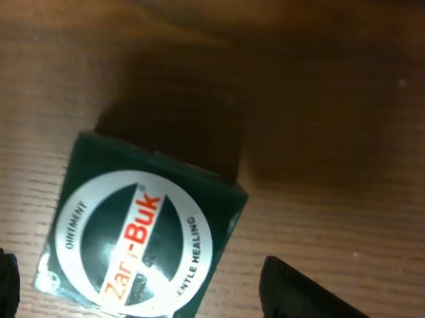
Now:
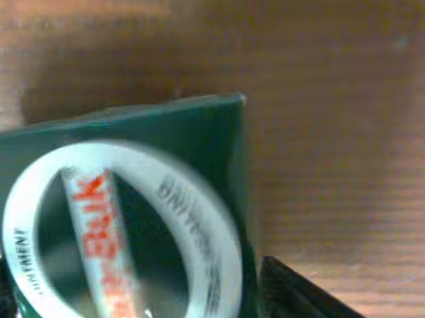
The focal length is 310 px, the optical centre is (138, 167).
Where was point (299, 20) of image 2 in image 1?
[324, 59]
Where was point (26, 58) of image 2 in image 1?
[121, 66]
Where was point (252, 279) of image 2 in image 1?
moved
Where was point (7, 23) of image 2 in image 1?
[112, 40]
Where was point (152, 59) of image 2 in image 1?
[212, 76]
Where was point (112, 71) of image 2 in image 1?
[182, 82]
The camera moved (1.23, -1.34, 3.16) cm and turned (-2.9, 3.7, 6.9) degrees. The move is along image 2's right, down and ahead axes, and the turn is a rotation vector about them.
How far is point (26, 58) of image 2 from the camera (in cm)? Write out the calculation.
Match in image 1: (121, 66)
Lens distortion: small
Without the rotation = (121, 66) rotated by (2.9, -3.7, -6.9) degrees = (87, 52)
Disparity in x = 87 - 26 = 61 px
Pixels from centre = 87 - 138 = -51 px
Depth = (focal length * move right - pixels from centre * move ahead) / disparity = (310 * 1.23 - (-51) * 3.16) / 61 = (381.3 - (-161.16)) / 61 = 542.46 / 61 = 8.9 cm
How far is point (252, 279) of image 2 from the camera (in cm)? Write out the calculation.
Match in image 1: it moved, so can't triangulate
Depth: about 7.7 cm
